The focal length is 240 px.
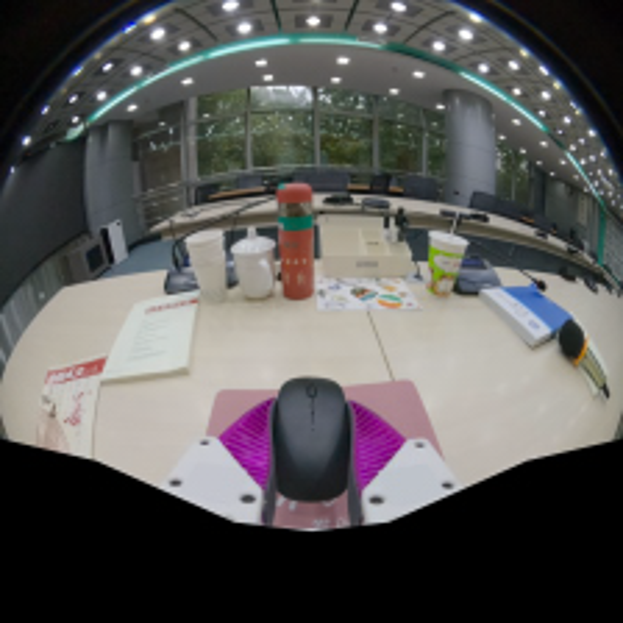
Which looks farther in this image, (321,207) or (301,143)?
(301,143)

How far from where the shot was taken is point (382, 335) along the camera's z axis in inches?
15.32

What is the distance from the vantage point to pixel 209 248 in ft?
1.381

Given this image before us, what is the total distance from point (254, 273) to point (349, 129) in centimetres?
528.6

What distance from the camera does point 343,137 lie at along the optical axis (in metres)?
4.153

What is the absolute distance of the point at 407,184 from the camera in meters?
2.814

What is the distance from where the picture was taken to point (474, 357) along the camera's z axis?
1.081 feet

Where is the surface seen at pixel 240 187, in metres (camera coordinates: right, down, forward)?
(-1.235, -2.129, 3.707)

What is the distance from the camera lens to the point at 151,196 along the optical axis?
403.8 cm

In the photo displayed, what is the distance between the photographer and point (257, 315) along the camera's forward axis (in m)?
0.446

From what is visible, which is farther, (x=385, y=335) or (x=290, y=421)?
(x=385, y=335)

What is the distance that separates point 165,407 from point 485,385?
0.453m

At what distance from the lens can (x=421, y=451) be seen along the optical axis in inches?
3.34

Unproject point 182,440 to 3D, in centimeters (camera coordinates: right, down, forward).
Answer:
(-15.3, 15.3, 22.5)

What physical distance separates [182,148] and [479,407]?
5.681 metres

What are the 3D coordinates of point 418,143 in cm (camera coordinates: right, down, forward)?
(246.3, -386.8, 419.7)

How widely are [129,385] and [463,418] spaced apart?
478mm

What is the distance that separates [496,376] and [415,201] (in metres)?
2.192

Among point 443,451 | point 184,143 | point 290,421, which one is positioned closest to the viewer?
point 290,421

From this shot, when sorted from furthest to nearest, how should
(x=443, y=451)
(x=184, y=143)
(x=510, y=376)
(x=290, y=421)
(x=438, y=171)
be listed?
(x=438, y=171), (x=184, y=143), (x=510, y=376), (x=443, y=451), (x=290, y=421)

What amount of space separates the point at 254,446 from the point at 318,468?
0.134ft

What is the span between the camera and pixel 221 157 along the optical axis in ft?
13.355

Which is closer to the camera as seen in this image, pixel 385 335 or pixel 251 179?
pixel 385 335
